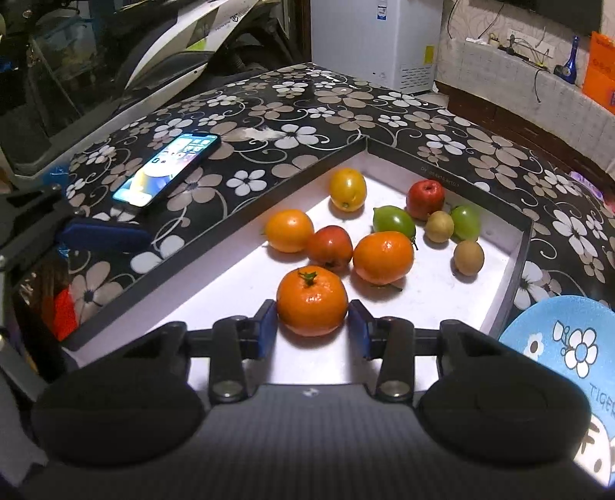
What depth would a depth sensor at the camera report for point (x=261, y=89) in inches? 20.0
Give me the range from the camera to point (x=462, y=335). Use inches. 3.2
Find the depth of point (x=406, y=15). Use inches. 49.6
